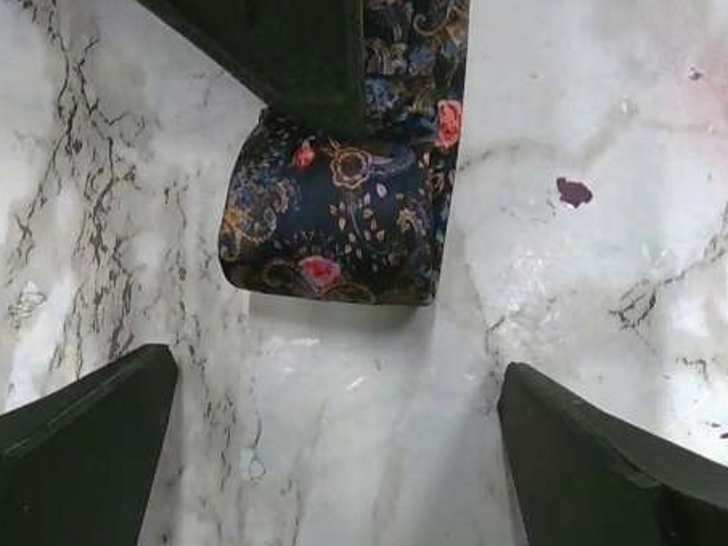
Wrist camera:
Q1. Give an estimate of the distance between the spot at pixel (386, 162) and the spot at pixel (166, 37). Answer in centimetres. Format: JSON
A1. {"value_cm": 8.4}

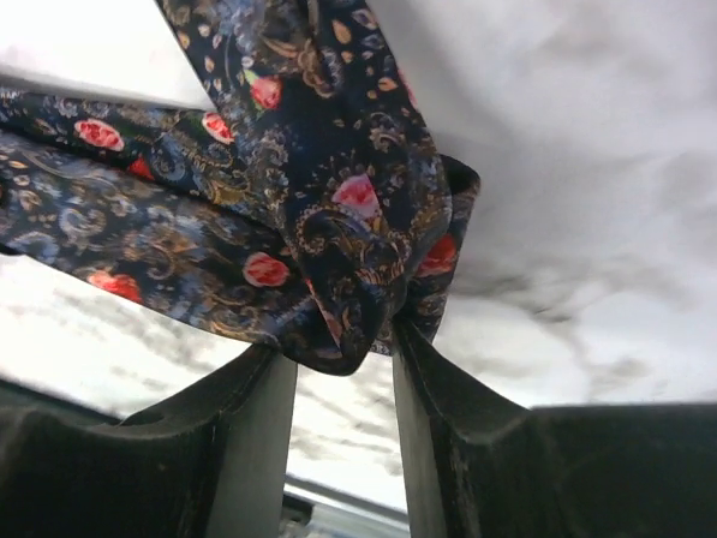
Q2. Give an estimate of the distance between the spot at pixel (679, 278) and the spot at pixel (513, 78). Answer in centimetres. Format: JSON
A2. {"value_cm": 7.4}

